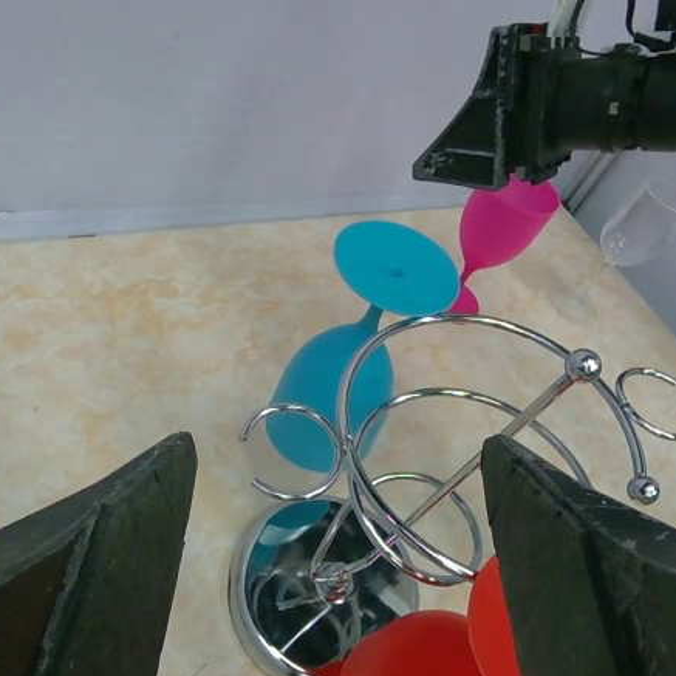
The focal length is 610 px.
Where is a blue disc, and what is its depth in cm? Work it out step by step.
Location: (392, 263)
Opposite edges: (337, 238), (456, 298)
Size in the image = √((456 − 337)² + (298 − 238)²) = 133 px
Real size ≈ 7.5 cm
Distance = focal length × real size / size in the image = 610 × 7.5 / 133 = 34.4 cm
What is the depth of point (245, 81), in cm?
56.6
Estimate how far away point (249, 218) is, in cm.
68.8
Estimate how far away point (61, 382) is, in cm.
49.9
